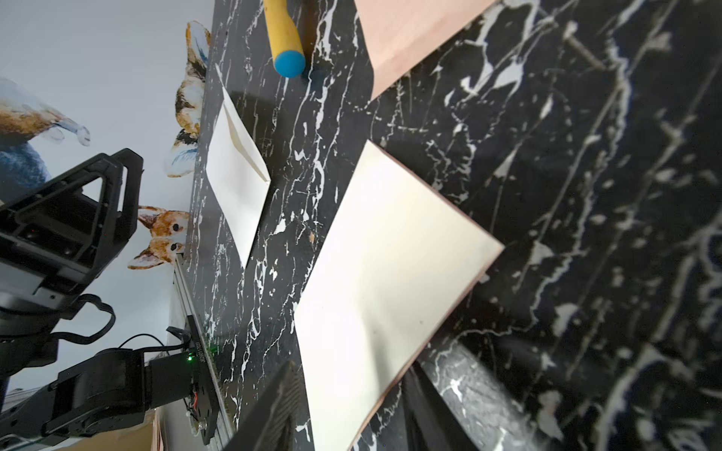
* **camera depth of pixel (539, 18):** 0.092 meters
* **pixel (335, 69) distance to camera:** 0.180 meters
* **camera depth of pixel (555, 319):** 0.085 meters
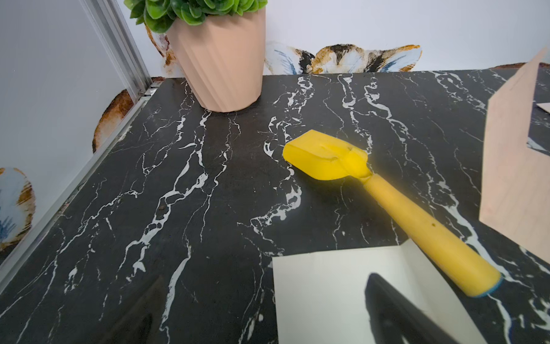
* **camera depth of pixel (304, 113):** 0.305 meters
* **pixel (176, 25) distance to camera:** 0.210 meters
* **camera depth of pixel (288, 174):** 0.233 meters
